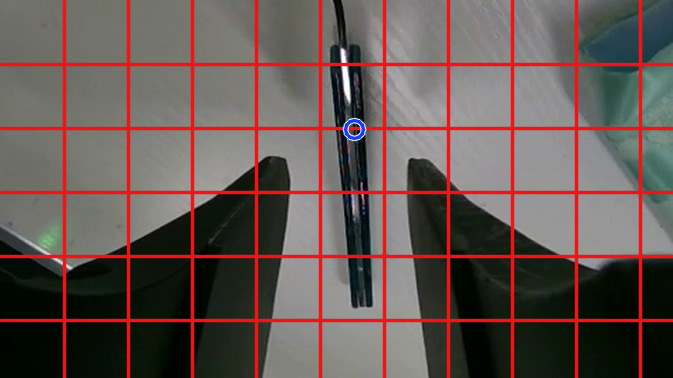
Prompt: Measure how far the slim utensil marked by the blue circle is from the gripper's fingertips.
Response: The separation between the fingertips and the slim utensil marked by the blue circle measures 13 mm.

